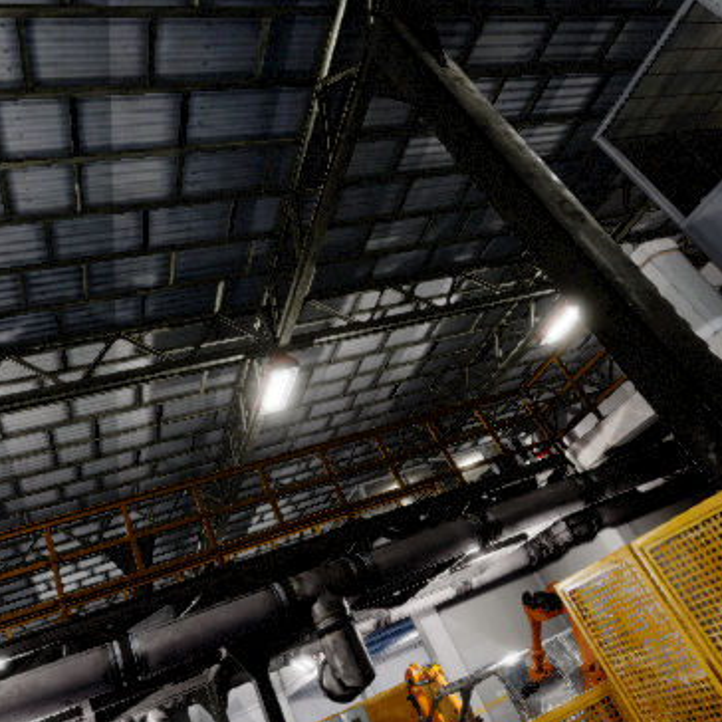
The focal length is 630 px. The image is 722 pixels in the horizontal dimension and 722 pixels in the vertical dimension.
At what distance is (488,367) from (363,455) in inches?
205

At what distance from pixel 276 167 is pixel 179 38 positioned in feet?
8.75

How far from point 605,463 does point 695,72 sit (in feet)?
19.4

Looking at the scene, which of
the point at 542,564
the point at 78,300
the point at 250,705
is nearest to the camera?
the point at 78,300

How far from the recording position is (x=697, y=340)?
5.12 metres

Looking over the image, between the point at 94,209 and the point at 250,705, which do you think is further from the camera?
the point at 250,705

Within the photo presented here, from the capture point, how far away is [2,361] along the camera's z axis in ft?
33.9

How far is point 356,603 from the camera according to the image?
1048cm

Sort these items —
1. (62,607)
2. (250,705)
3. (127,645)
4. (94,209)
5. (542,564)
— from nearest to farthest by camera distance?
(127,645), (62,607), (94,209), (542,564), (250,705)

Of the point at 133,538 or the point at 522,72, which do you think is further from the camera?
the point at 522,72

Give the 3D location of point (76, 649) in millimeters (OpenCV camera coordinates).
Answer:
(-3351, 3384, 7042)

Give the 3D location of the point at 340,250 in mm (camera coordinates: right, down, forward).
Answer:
(-472, -2107, 12233)

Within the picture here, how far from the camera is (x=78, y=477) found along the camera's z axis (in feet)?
48.2

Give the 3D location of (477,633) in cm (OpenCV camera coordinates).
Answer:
(279, 686, 1644)

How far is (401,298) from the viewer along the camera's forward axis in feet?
48.5

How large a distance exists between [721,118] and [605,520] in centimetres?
817

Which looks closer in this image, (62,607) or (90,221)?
(62,607)

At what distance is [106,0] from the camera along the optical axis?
662cm

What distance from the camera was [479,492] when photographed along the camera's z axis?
10032mm

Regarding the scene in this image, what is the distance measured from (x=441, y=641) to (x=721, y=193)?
1179 cm

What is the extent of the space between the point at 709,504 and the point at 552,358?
271 inches

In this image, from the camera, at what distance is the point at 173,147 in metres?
8.50

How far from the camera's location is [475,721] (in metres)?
10.9
